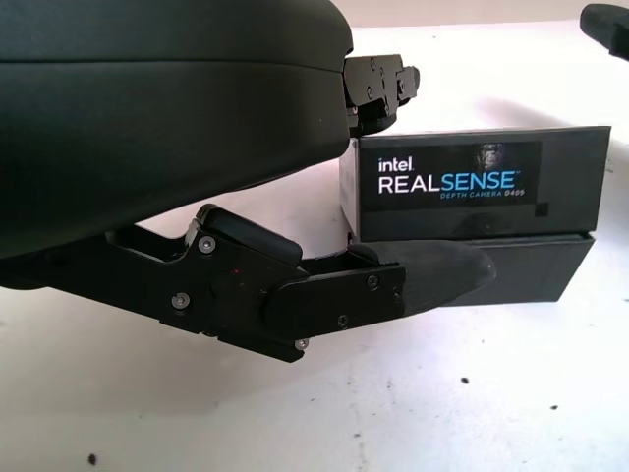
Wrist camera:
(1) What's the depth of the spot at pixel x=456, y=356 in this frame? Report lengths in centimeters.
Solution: About 15.0 cm from the camera.
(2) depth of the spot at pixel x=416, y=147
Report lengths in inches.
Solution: 5.6 in.
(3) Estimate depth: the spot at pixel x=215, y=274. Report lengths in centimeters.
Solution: Estimated at 8.4 cm.
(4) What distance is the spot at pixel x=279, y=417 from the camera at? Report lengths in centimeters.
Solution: Roughly 13.2 cm from the viewpoint.
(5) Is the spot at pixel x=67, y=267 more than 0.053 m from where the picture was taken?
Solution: Yes.
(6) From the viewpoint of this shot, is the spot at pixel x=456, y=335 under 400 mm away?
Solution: Yes.
